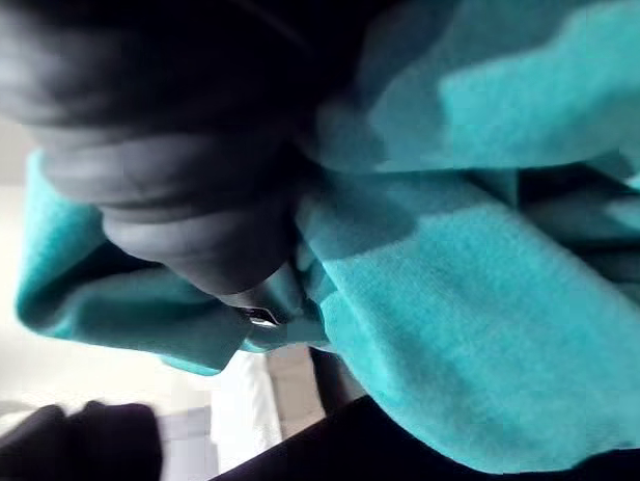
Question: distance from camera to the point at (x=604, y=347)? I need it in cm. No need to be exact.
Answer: 7

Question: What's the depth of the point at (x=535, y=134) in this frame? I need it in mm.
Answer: 65

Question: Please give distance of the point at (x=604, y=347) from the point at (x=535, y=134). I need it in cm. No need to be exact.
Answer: 5

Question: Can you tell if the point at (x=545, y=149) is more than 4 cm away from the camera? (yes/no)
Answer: Yes.

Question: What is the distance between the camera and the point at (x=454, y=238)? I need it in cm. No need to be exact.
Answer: 7

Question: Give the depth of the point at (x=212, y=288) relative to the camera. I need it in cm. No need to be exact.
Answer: 8

